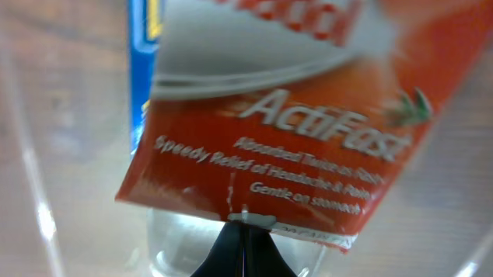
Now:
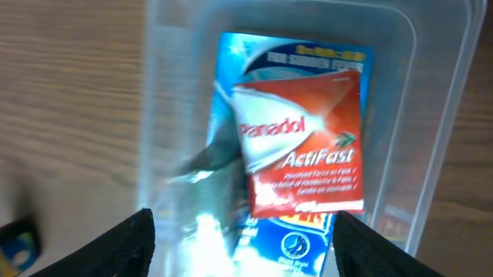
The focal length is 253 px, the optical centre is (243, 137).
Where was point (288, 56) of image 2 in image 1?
out of view
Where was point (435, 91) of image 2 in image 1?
out of view
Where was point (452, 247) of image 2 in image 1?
out of view
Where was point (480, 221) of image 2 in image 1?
out of view
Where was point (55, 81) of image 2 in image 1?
out of view
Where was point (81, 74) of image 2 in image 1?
out of view
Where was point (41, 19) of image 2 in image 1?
out of view
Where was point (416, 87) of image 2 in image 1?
out of view
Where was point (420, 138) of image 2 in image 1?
out of view
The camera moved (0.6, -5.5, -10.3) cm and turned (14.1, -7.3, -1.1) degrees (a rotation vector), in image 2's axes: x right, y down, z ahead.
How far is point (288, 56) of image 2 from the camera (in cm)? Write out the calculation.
Match in image 1: out of view, so can't triangulate
Depth ~ 16.5 cm
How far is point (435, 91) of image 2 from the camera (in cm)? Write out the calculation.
Match in image 1: out of view, so can't triangulate
Depth ~ 18.7 cm
